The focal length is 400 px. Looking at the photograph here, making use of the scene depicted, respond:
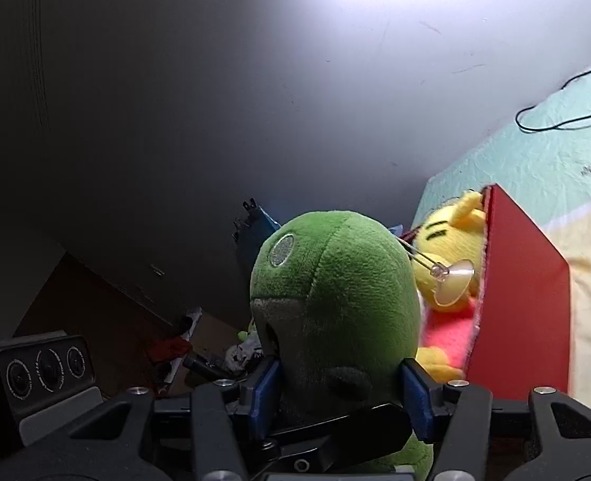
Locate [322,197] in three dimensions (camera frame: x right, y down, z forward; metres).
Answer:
(0.067, -0.109, 1.016)

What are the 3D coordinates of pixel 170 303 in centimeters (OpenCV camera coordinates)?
(-75.9, 36.8, 229.8)

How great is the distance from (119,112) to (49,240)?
194.1 centimetres

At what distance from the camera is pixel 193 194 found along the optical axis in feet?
4.162

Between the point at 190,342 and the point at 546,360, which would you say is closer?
the point at 546,360

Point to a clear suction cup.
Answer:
(454, 283)

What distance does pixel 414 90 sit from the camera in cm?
67.7

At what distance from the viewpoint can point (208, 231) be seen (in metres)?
1.409

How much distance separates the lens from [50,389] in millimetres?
157

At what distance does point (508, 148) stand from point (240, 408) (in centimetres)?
63.6

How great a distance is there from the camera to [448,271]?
25.1 cm

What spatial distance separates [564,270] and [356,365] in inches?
12.11

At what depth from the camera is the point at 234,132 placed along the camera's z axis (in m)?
0.973

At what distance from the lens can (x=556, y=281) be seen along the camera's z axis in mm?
298

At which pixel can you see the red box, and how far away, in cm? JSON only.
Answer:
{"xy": [520, 296], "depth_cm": 25.9}

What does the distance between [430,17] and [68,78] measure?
110.2cm

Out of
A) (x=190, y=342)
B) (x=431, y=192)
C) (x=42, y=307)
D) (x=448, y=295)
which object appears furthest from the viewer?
(x=42, y=307)

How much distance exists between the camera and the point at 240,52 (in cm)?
77.7

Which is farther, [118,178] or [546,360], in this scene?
[118,178]
